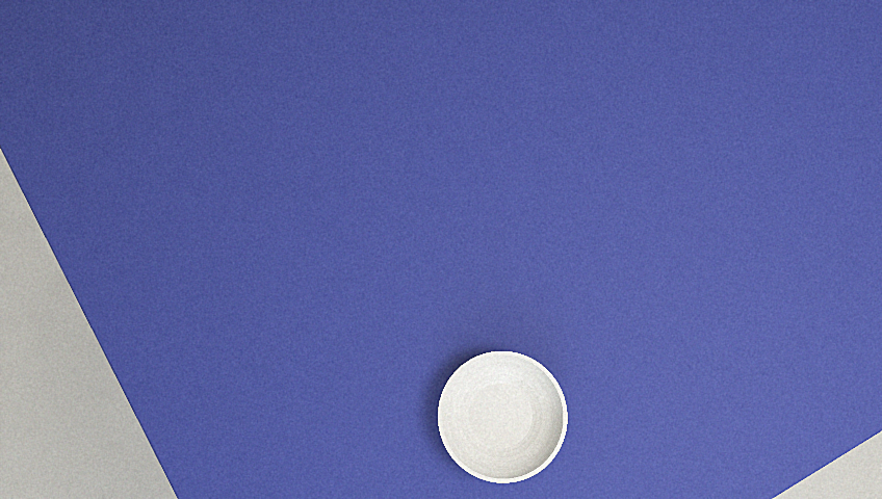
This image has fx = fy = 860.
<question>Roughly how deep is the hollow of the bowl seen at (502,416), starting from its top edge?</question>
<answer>23 millimeters</answer>
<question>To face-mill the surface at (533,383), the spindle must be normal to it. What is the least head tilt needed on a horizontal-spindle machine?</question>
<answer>51°</answer>
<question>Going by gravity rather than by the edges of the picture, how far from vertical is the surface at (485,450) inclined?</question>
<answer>58°</answer>
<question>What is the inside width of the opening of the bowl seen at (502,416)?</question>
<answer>93 millimeters</answer>
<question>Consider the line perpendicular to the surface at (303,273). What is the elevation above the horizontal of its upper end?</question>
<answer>90°</answer>
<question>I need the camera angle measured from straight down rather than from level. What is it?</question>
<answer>10°</answer>
